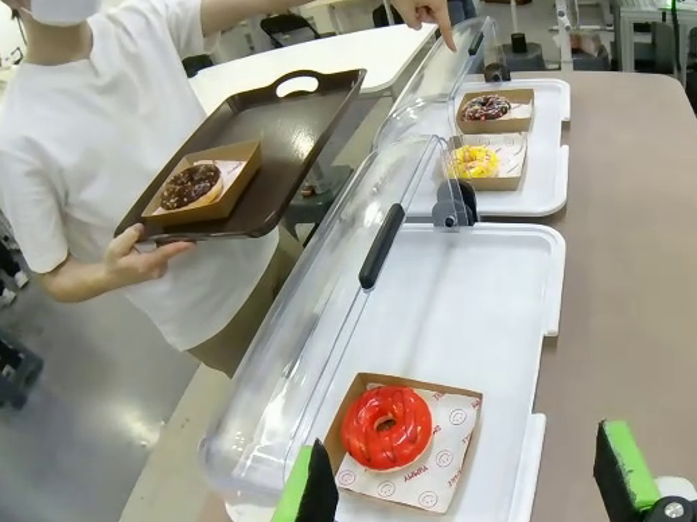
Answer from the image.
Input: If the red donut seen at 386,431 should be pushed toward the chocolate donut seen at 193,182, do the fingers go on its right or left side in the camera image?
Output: right
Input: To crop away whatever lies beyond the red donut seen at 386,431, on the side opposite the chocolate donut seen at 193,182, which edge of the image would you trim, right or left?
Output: right
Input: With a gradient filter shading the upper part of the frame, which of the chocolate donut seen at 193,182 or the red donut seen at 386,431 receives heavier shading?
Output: the chocolate donut
